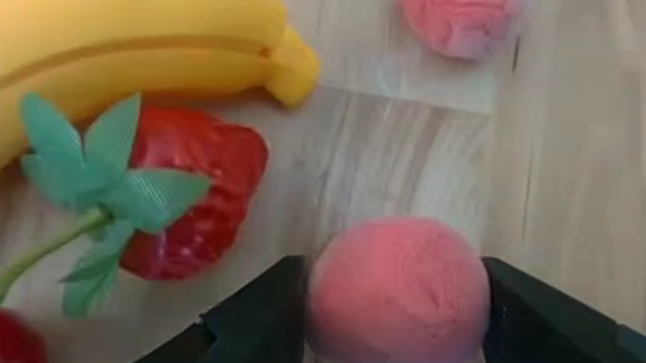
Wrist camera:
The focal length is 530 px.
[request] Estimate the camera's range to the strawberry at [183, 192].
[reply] About 78mm
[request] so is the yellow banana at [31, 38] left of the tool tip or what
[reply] Yes
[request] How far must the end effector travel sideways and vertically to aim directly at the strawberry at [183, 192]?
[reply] 34mm to the left, 28mm up
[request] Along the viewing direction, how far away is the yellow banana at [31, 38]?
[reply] About 81mm
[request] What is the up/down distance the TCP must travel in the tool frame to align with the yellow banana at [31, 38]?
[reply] 49mm up
